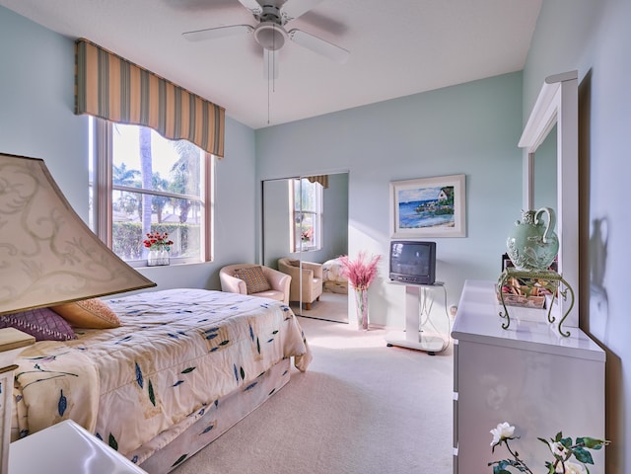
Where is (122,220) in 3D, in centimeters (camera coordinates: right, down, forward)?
(-195, -16, 300)

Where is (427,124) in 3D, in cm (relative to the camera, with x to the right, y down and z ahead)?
(130, -130, 343)

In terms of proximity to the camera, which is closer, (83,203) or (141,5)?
(141,5)

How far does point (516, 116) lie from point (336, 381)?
310 cm

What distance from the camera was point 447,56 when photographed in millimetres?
2738

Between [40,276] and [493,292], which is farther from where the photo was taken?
[493,292]

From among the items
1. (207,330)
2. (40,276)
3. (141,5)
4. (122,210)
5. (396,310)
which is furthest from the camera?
(396,310)

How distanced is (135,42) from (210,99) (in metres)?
1.14

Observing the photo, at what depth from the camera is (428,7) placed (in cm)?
211

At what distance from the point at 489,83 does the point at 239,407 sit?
3767mm

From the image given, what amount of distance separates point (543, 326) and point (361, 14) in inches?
91.4

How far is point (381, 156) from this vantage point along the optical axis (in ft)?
12.1

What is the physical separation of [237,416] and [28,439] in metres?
1.25

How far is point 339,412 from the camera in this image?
195cm

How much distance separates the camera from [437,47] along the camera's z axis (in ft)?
8.52

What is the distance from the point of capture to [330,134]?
405 centimetres

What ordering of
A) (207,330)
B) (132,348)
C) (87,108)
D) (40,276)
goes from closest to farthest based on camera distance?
1. (40,276)
2. (132,348)
3. (207,330)
4. (87,108)

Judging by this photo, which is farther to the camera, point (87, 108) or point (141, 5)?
point (87, 108)

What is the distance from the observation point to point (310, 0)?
5.67ft

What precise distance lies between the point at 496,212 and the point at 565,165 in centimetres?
212

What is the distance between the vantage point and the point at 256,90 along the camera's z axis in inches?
133

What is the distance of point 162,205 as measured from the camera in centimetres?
339

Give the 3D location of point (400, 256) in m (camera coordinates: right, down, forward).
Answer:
(0.91, 0.21, 3.17)
